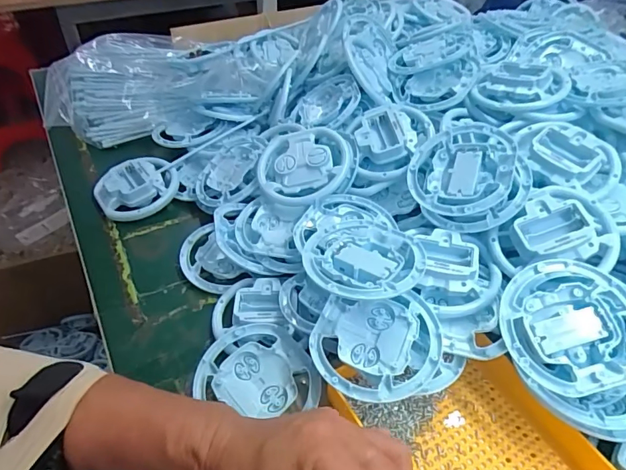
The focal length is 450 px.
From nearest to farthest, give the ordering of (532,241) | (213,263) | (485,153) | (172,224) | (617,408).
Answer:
(617,408), (532,241), (485,153), (213,263), (172,224)

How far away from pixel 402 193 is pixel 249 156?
19.1cm

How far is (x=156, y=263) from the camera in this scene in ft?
1.651

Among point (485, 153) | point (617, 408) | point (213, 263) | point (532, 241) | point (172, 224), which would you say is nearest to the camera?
point (617, 408)

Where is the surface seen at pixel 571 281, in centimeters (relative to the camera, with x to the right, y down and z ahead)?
(21.1, 3.8, 36.6)

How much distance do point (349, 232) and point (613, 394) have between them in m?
0.246

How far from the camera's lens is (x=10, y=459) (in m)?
0.266

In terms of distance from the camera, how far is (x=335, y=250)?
0.411 metres

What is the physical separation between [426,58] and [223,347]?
0.442 m

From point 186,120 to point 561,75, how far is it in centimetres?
49.8

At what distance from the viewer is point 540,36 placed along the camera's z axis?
23.48 inches

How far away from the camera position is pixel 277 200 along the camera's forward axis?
1.626 ft

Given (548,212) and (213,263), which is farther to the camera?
(213,263)

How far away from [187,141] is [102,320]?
27.3 cm

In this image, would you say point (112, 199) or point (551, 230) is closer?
point (551, 230)

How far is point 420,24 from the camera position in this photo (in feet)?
2.397

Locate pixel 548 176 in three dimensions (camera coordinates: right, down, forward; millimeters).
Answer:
(230, -57, 439)

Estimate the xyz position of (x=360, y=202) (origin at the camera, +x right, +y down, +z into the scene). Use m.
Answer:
(0.052, -0.035, 0.491)

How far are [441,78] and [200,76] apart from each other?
34.0cm

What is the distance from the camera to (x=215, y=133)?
24.63 inches

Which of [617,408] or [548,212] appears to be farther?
[548,212]

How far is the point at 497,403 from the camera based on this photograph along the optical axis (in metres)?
0.386

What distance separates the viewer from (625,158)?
452mm
